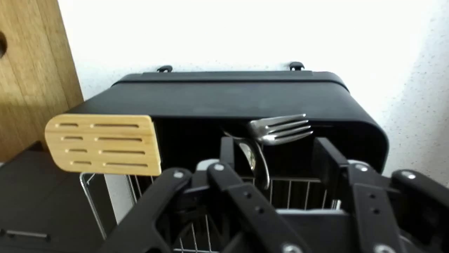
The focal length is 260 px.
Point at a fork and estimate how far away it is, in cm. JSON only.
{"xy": [280, 130], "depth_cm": 20.8}
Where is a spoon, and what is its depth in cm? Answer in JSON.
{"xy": [258, 163], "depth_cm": 23.0}
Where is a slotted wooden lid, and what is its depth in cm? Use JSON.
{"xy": [105, 143], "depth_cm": 24.0}
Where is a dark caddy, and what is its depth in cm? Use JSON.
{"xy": [225, 98], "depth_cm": 25.3}
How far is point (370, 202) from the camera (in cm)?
9.3
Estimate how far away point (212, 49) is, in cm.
37.7
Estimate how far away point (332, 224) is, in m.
0.090
